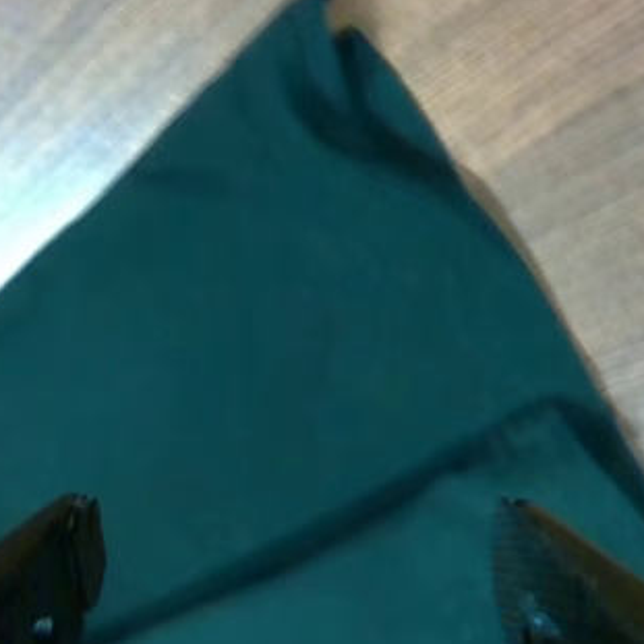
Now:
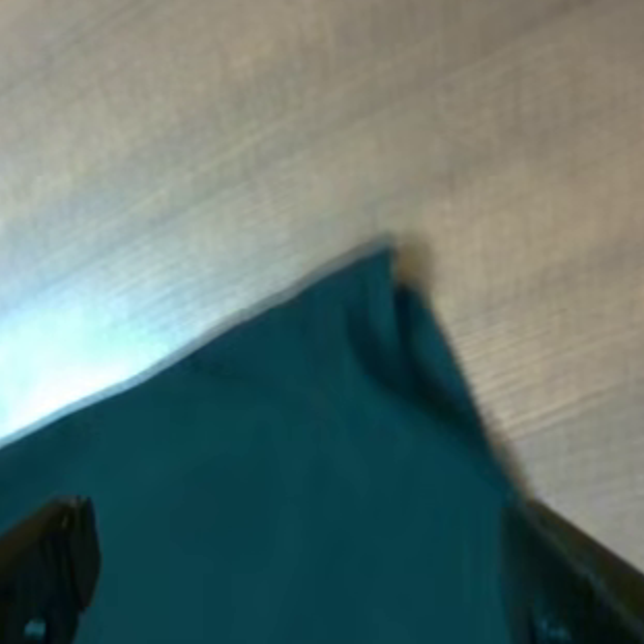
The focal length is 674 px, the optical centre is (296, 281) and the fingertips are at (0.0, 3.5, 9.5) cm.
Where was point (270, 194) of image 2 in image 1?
out of view
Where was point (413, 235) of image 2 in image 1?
out of view
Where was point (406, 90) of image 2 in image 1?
out of view
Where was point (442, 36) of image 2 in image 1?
out of view
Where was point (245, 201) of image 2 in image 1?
out of view
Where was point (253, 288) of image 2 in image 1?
[183, 87]
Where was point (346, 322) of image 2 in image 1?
[287, 87]
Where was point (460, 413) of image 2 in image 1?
[432, 167]
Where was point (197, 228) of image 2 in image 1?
[111, 37]
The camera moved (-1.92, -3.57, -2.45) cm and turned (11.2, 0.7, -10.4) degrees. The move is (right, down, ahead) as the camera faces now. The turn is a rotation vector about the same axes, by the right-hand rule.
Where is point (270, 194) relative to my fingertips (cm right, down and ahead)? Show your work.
Same point in image 1: out of view, so can't triangulate
Estimated depth ≈ 31.6 cm
Right of the camera = (x − centre x) × depth / focal length = (270 − 296) × 31.6 / 674 = -1.2 cm
Down from the camera = (y − centre y) × depth / focal length = (194 − 281) × 31.6 / 674 = -4.1 cm
From the fingertips = (right, down, depth) − fingertips = (-1.2, -4.1, 31.6) − (0.0, 3.5, 9.5) = (-1.2, -7.6, 22.1) cm
Between the fingers? no
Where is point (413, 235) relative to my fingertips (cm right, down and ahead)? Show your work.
Same point in image 1: out of view, so can't triangulate
Estimated depth ≈ 28.2 cm
Right of the camera = (x − centre x) × depth / focal length = (413 − 296) × 28.2 / 674 = 4.9 cm
Down from the camera = (y − centre y) × depth / focal length = (235 − 281) × 28.2 / 674 = -1.9 cm
From the fingertips = (right, down, depth) − fingertips = (4.9, -1.9, 28.2) − (0.0, 3.5, 9.5) = (4.9, -5.4, 18.7) cm
Between the fingers? no
